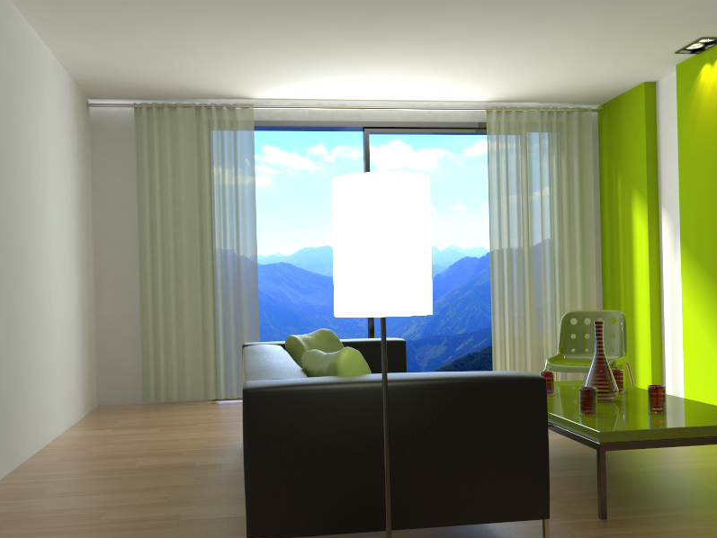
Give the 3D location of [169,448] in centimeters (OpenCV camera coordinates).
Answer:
(-115, 109, 484)

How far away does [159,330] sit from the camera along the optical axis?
6.84m

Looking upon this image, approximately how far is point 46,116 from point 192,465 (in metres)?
2.61

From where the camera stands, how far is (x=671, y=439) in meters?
3.15

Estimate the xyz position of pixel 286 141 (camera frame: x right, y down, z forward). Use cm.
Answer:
(-120, -212, 1341)

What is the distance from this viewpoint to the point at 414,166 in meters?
13.6

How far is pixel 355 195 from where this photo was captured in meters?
2.20

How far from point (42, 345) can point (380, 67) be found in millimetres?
3157

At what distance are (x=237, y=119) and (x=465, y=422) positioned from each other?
4.97 meters

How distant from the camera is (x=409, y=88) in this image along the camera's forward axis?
268 inches

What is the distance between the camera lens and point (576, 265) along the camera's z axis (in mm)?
7438

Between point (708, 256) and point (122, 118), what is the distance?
4.92 m

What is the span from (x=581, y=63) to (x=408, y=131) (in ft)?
5.86

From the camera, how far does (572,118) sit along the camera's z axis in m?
7.48

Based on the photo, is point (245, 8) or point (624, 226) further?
point (624, 226)

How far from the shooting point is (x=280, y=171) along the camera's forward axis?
1336 cm

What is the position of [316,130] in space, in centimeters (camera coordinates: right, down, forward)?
(-39, -128, 740)

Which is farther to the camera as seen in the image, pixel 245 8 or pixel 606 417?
pixel 245 8

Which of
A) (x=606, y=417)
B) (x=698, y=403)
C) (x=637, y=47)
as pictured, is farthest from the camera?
(x=637, y=47)

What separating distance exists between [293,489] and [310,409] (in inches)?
10.1

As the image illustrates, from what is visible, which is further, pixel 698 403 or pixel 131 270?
pixel 131 270

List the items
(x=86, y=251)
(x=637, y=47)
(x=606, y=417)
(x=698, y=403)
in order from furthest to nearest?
(x=86, y=251)
(x=637, y=47)
(x=698, y=403)
(x=606, y=417)

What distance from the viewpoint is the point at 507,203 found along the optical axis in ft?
24.1
